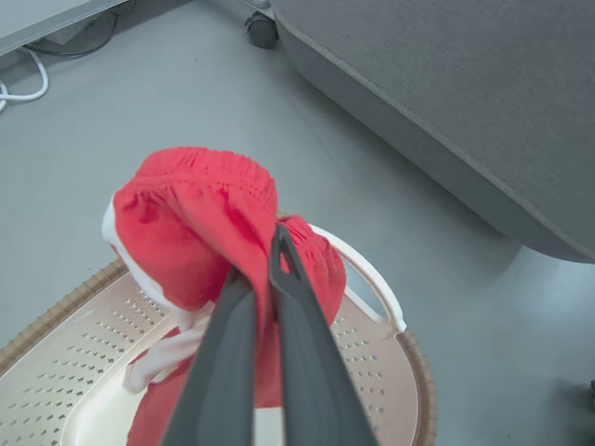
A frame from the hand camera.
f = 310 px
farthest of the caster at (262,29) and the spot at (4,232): The caster at (262,29).
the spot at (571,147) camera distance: 11.1 in.
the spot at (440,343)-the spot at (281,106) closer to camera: The spot at (440,343).
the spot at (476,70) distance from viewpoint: 11.5 in.
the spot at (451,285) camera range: 16.7 in.
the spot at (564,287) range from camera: 18.2 in.
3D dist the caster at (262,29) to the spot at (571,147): 18.6 in.
